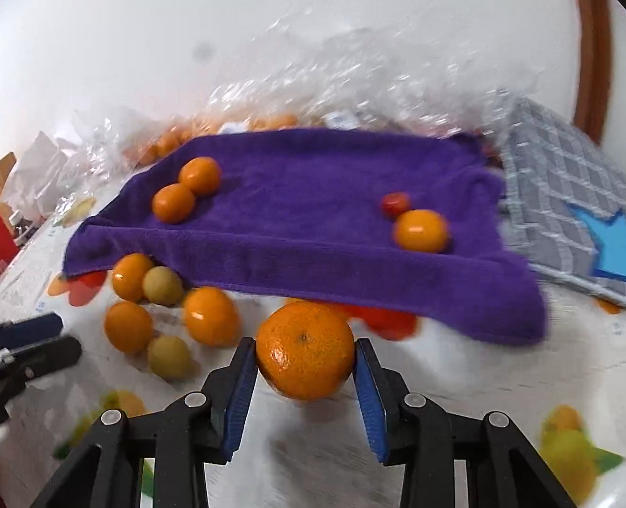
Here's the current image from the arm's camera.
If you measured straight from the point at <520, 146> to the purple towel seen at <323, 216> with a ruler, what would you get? 236 mm
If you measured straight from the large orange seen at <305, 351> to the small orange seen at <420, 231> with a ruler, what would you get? 114 mm
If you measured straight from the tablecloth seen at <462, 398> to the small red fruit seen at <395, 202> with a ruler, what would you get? 147 mm
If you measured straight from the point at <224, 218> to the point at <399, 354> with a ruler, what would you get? 180 mm
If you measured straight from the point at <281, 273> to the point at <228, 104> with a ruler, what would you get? 357 mm
